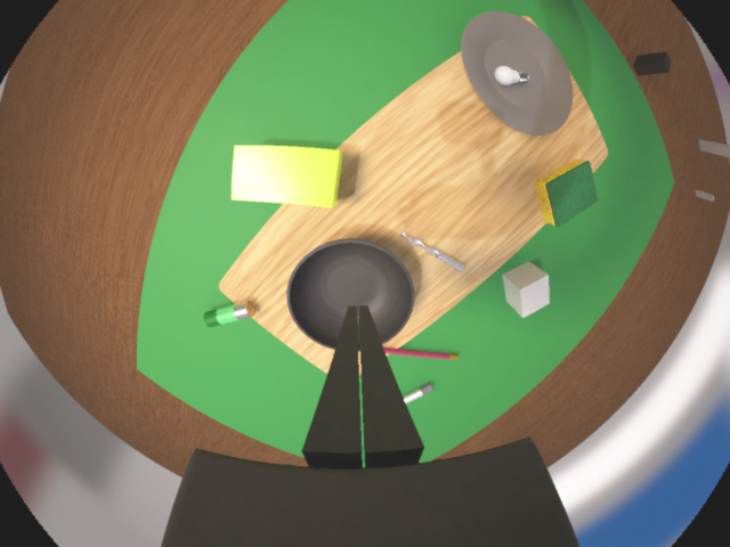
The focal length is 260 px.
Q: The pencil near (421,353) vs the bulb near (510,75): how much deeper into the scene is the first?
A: approx. 15.1 centimeters
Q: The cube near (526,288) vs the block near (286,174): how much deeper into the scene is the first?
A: approx. 5.8 centimeters
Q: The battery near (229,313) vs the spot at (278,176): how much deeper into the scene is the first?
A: approx. 8.1 centimeters
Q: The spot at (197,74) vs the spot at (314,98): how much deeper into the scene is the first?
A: approx. 41.9 centimeters
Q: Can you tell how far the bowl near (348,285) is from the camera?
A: approx. 28.0 centimeters
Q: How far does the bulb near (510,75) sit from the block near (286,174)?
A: approx. 24.0 centimeters
